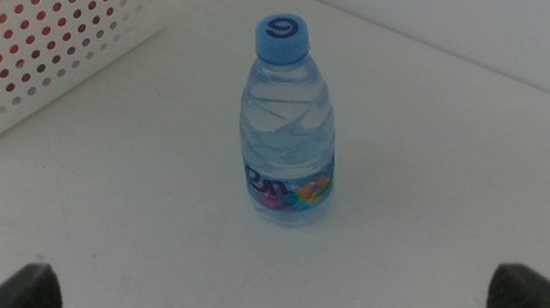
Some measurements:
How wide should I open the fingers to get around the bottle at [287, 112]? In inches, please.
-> 2 inches
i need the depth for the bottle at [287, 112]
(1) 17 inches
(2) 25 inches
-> 1
